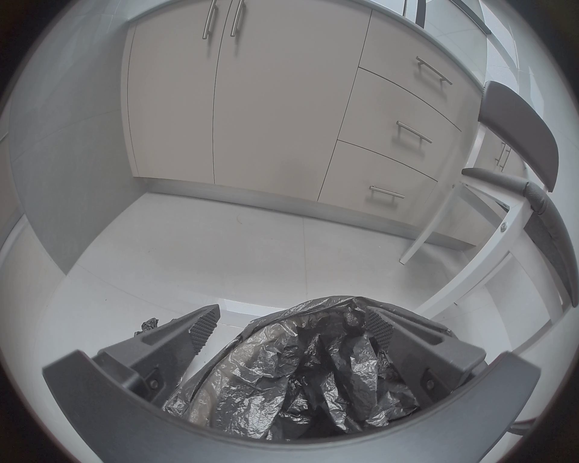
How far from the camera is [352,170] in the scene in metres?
0.468

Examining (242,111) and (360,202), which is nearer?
(242,111)

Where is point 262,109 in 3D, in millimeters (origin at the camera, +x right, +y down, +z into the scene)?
(-75, -340, 363)

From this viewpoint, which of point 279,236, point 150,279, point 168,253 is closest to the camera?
point 150,279

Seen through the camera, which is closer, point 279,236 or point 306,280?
point 306,280

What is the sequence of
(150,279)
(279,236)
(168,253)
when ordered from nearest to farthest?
(150,279), (168,253), (279,236)

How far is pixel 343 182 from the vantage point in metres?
0.498

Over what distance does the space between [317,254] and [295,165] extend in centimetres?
29.7

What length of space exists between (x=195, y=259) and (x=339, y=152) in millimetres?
529

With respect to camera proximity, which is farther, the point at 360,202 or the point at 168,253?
the point at 360,202

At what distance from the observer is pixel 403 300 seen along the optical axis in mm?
418

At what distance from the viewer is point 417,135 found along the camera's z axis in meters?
0.359

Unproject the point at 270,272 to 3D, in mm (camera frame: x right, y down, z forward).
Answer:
(-51, 113, 424)

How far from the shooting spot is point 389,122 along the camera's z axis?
35.4cm

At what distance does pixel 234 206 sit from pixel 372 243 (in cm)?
60.1

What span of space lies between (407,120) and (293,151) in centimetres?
37.4

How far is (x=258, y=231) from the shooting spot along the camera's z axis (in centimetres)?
54.3

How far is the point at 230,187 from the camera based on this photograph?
58.2 cm

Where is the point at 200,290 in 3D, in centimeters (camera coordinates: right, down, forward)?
(-21.8, 14.3, 33.8)

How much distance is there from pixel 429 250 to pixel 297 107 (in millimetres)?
927

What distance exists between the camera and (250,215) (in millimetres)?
601

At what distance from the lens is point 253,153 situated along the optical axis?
449 millimetres

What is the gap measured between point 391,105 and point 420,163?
0.751 ft
